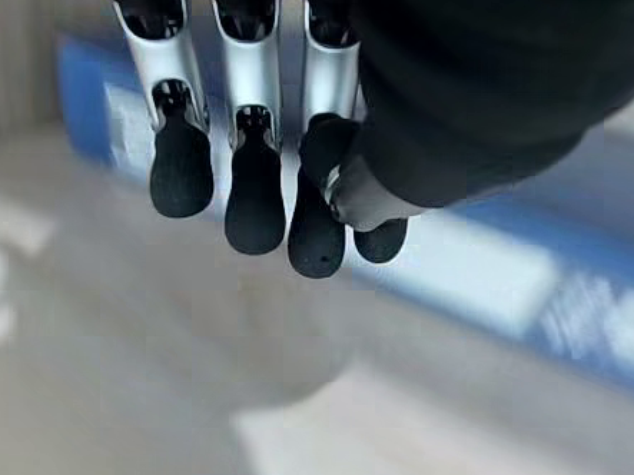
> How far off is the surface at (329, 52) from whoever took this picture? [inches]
Estimated at 4.8 in.
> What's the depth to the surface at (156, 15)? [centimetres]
Maybe 11.1 cm.
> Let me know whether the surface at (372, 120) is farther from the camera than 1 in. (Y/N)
Y
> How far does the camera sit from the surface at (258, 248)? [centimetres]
About 12.4 cm from the camera.
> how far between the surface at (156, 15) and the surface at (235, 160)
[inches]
approx 1.7 in
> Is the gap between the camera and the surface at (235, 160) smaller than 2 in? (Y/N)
N
